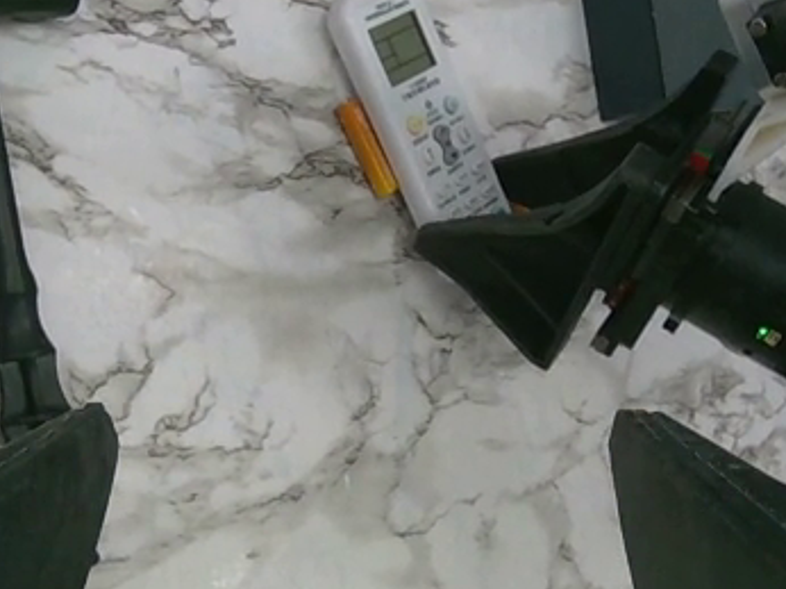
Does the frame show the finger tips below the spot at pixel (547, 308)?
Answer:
Yes
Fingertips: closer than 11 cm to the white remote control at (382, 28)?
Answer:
No
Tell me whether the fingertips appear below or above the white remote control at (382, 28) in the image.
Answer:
Below
